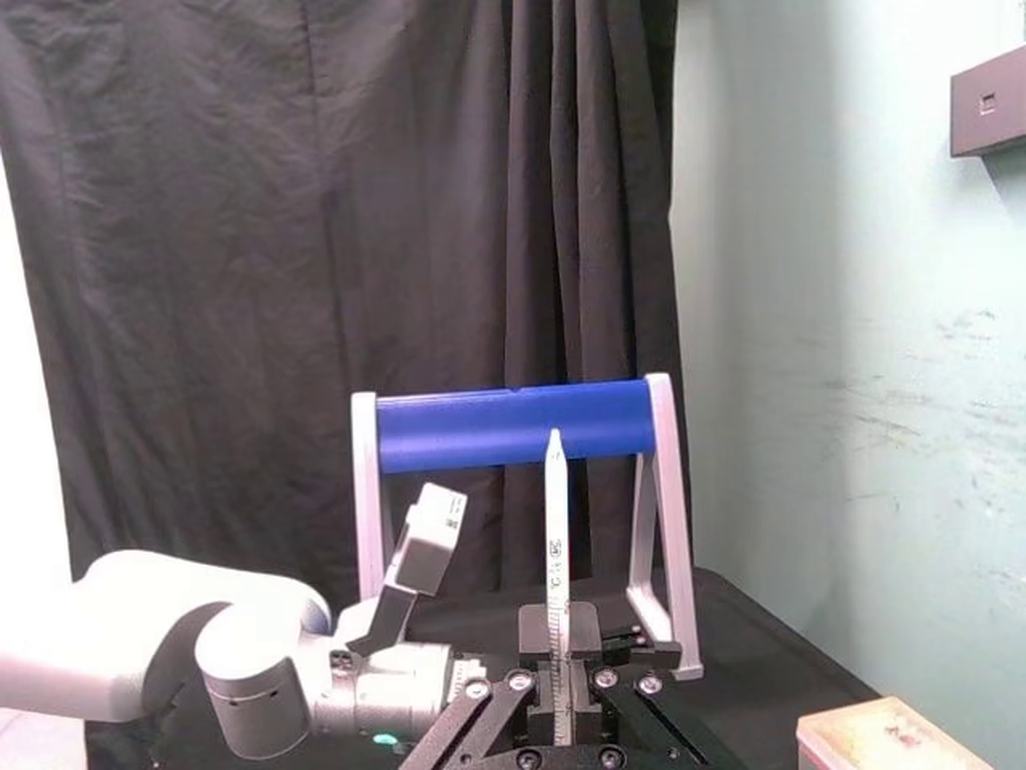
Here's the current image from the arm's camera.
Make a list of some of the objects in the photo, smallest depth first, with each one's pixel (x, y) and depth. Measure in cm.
- gray wall box: [988, 106]; 63.2 cm
- black curtain: [238, 220]; 125.5 cm

